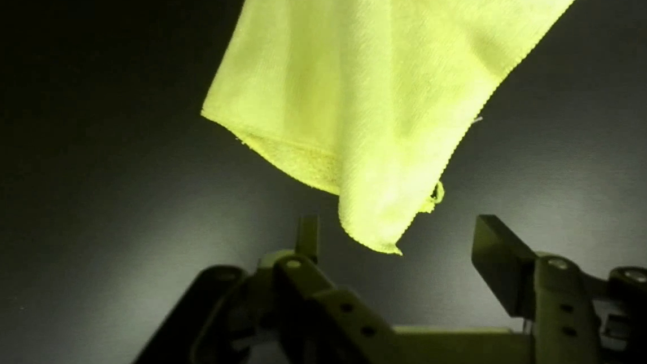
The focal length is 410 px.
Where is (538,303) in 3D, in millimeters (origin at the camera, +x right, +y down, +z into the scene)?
(51, 29, 98)

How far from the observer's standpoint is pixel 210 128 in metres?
0.284

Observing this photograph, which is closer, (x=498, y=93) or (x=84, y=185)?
(x=498, y=93)

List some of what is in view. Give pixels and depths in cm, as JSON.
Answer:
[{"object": "towel", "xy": [393, 86], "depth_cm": 25.2}]

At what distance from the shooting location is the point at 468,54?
0.801ft

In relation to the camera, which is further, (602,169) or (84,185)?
(84,185)

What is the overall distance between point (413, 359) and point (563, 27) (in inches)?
9.10

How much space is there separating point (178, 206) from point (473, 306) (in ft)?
0.720

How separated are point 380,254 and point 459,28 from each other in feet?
0.501

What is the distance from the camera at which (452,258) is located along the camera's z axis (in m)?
0.278

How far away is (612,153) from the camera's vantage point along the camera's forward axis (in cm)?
24.7

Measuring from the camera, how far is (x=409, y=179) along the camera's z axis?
0.841ft

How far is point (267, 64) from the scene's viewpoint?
0.870ft

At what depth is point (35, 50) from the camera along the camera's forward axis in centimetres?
29.0

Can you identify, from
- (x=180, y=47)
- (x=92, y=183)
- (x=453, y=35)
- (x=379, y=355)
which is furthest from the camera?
(x=92, y=183)

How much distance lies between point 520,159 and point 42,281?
0.375 meters

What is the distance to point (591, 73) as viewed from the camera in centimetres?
23.8

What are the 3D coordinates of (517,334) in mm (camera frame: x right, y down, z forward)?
(45, 35, 96)
